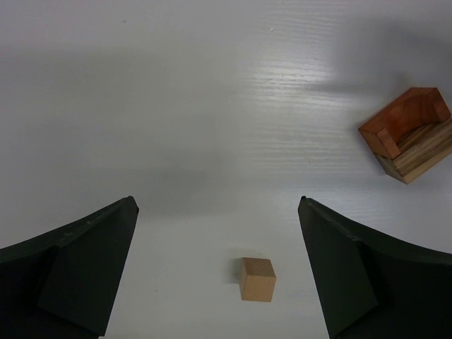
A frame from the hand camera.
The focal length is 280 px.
Compared with the fingertips, the small tan cube sits off to the side by 35 millimeters right.
The distance between the lens and the small tan cube is 260 millimeters.
